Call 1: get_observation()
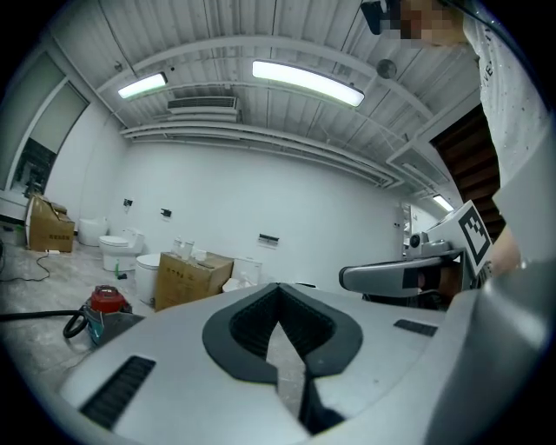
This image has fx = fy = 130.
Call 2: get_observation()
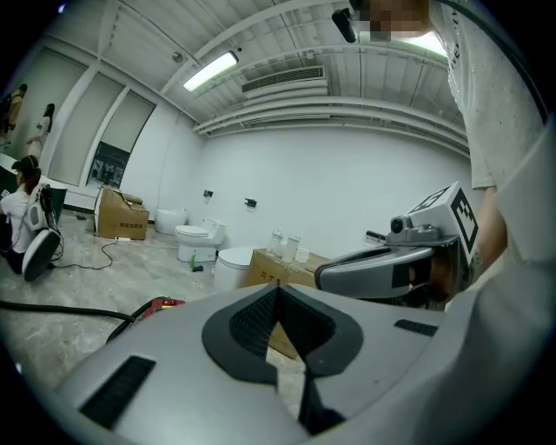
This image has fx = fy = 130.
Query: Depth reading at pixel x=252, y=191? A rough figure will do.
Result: 2.1 metres
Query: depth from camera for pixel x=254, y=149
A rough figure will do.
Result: 2.2 metres
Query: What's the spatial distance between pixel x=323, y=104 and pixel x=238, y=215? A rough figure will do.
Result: 2.2 metres
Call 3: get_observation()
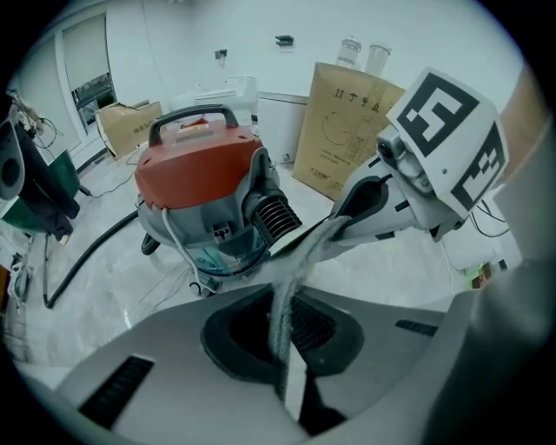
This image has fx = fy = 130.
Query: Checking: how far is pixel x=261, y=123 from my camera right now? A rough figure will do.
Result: 0.8 metres
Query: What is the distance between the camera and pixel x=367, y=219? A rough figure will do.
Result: 0.1 metres
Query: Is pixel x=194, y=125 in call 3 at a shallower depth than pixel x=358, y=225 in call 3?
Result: No
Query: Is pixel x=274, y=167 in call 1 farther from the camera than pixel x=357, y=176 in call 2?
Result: Yes
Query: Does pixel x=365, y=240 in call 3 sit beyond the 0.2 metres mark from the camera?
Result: No
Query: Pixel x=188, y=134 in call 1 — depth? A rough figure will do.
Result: 2.1 metres
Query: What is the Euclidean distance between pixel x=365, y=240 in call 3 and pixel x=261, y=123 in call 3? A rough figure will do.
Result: 0.9 metres
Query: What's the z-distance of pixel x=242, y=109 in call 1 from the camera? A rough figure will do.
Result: 1.8 metres
